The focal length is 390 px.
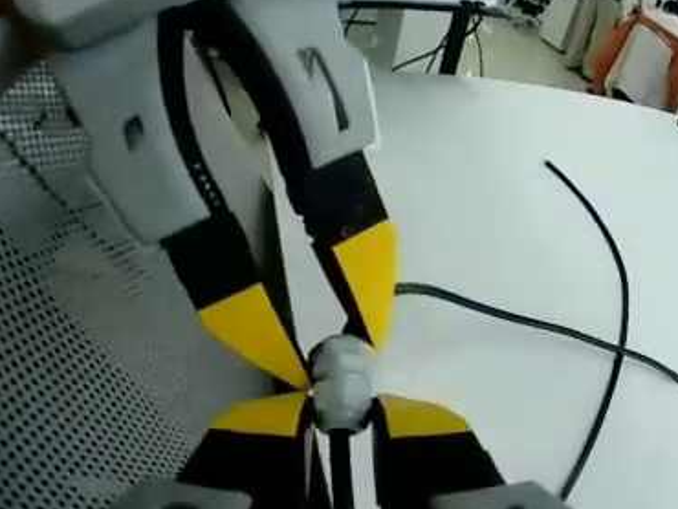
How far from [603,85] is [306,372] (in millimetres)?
2912

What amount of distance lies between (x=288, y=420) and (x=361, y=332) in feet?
0.14

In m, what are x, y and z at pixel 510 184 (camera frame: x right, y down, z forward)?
(0.190, -0.076, 0.395)

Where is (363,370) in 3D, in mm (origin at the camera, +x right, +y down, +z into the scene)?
(8, 37, 120)

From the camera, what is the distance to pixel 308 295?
11.11 inches

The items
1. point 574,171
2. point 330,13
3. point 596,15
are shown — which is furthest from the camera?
point 596,15

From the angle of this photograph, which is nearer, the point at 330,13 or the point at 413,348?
the point at 330,13

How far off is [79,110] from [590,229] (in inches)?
17.79

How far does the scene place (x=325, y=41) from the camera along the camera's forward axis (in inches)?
3.92

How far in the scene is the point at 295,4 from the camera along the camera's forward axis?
0.09m

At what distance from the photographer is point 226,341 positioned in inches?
4.20

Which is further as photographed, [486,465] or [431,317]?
[431,317]

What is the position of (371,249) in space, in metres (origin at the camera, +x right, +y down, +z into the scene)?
(0.010, -0.001, 0.116)

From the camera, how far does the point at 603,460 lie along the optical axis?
0.693 ft

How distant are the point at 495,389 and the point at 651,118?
0.85 metres

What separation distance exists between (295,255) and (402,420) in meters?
0.22

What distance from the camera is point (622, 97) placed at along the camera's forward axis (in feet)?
6.37

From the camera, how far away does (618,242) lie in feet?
1.18

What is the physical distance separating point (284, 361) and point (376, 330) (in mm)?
32

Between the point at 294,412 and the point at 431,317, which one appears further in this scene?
the point at 431,317

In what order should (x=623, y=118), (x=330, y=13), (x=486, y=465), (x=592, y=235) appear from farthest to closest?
(x=623, y=118), (x=592, y=235), (x=330, y=13), (x=486, y=465)

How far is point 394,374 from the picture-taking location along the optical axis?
0.25 m

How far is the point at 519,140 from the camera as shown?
460 mm
